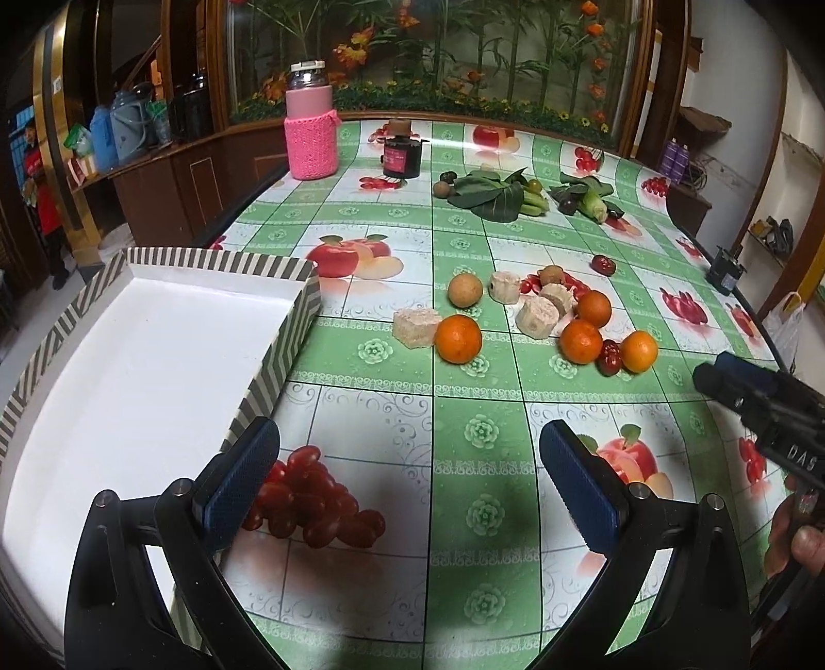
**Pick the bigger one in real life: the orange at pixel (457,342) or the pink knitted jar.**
the pink knitted jar

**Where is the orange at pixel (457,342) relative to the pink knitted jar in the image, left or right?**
right

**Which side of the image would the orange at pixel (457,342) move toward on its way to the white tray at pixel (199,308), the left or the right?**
left

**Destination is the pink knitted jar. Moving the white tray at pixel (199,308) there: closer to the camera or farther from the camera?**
farther

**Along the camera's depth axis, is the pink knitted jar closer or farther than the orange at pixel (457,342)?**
farther

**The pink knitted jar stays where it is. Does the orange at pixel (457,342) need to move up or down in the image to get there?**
up

